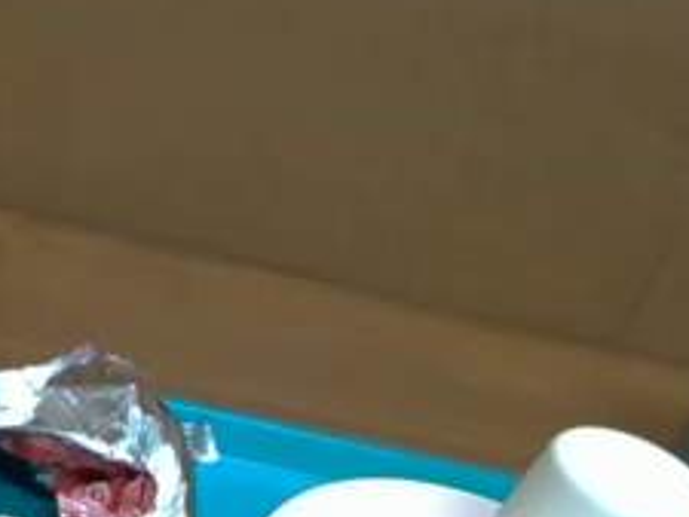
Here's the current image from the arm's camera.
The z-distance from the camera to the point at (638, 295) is 69 cm.
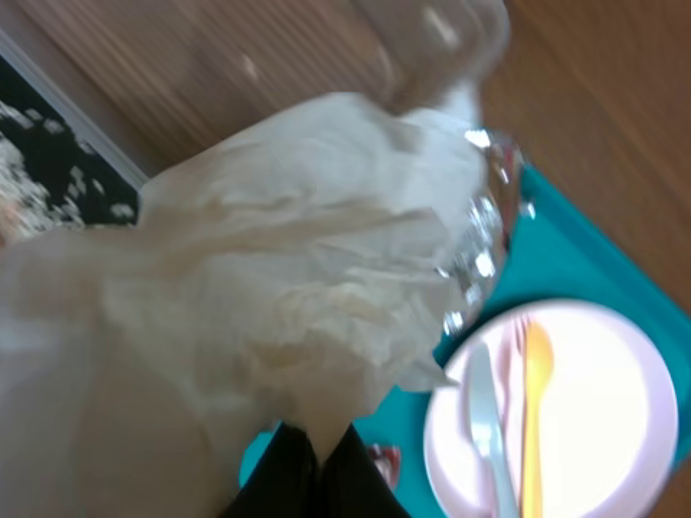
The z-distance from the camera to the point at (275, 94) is 30 cm.
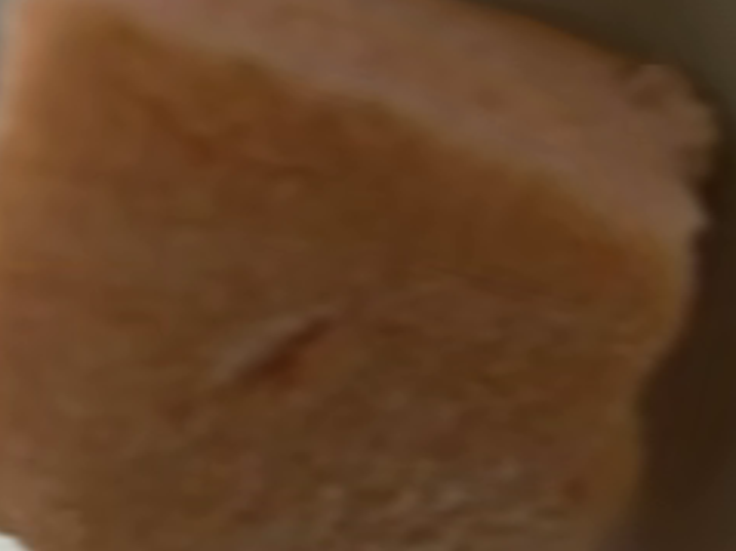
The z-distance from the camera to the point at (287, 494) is 7 cm.
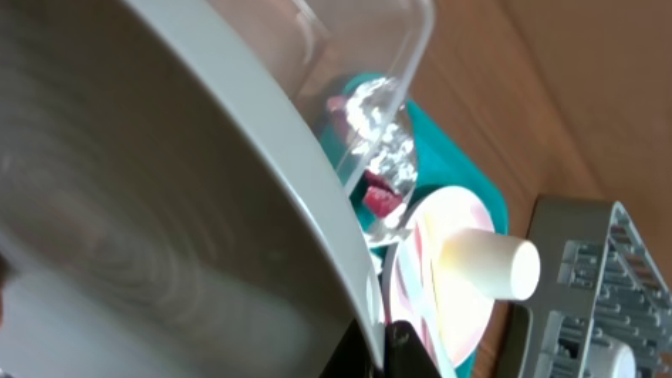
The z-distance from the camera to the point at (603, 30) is 54 cm.
